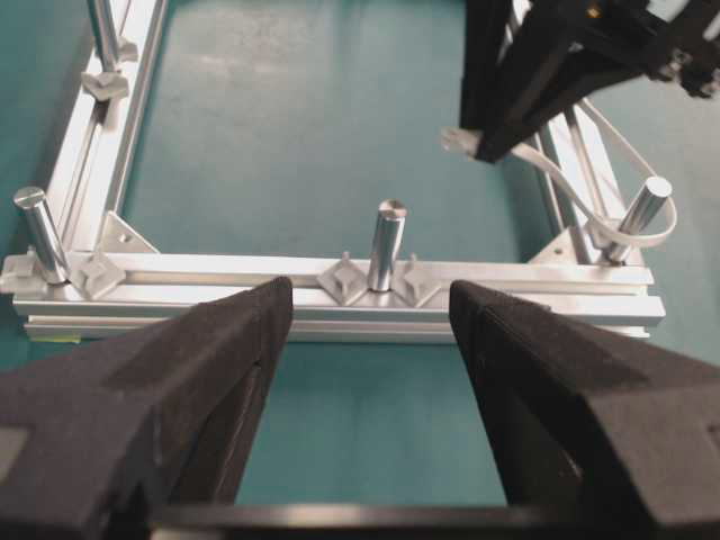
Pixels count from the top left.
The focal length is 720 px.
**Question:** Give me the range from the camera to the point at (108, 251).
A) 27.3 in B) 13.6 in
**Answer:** B

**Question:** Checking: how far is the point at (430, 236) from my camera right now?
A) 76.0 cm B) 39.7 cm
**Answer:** B

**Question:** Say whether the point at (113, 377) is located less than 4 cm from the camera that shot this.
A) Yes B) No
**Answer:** B

